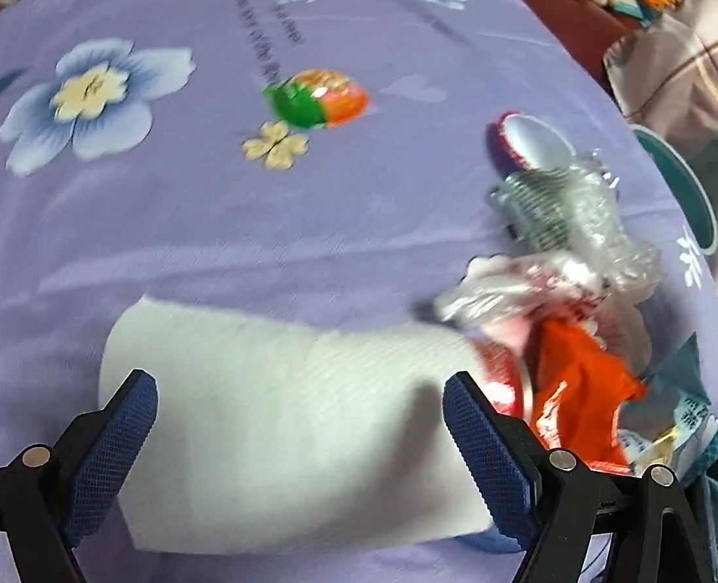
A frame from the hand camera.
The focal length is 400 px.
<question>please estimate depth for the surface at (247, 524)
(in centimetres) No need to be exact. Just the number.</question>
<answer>11</answer>
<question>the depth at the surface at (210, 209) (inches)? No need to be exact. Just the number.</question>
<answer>8</answer>
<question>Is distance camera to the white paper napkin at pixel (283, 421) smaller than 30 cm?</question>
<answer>Yep</answer>
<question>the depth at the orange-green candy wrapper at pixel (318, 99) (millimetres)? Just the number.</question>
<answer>234</answer>
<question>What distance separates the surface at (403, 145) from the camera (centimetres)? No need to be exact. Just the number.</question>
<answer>26</answer>
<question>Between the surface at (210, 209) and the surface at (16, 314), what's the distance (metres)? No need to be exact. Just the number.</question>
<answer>0.13</answer>
